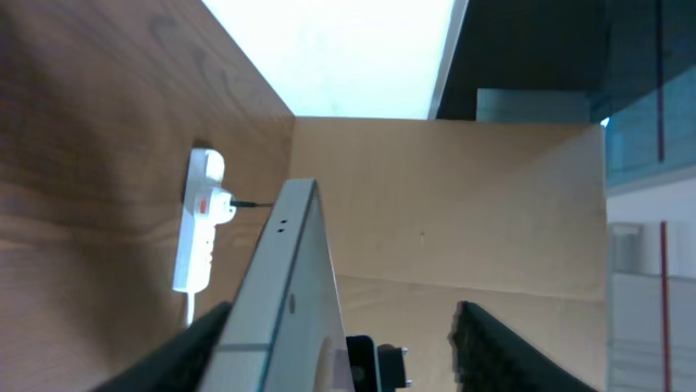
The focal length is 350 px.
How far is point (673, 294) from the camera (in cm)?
226.8
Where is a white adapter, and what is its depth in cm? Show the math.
Position in the image: (209, 211)
Edges: (198, 291), (216, 151)
Size in pixels = sqrt((216 - 198)**2 + (291 - 151)**2) = 141 px
Actual size ~ 20.7 cm
Distance from the camera = focal length * actual size / size in pixels = 350 * 20.7 / 141 = 51.4 cm
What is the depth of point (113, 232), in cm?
38.6
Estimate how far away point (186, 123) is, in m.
0.50
